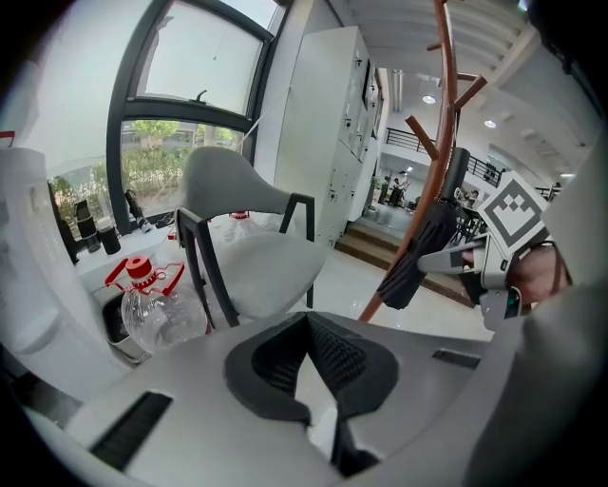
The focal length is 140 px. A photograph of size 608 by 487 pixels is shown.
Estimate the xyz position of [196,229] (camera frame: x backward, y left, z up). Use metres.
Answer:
(-0.217, 0.188, 0.025)

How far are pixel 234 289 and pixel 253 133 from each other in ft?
3.785

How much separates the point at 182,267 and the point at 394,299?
49.7cm

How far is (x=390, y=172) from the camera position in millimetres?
5405

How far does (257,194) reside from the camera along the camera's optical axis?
60.2cm

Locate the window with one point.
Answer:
[204,71]

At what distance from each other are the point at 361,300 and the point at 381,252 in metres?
0.760

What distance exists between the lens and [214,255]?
0.244 metres

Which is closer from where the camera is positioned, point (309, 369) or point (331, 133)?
point (309, 369)

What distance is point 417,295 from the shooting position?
1.079 m

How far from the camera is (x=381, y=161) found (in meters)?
5.467

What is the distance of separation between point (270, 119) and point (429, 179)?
111.3 centimetres

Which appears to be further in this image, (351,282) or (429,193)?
(351,282)

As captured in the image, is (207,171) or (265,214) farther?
(265,214)

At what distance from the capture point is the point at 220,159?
45.8 cm

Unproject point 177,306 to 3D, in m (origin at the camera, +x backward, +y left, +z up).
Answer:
(-0.314, 0.364, -0.181)

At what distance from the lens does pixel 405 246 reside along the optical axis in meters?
0.257

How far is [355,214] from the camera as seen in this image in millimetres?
1762
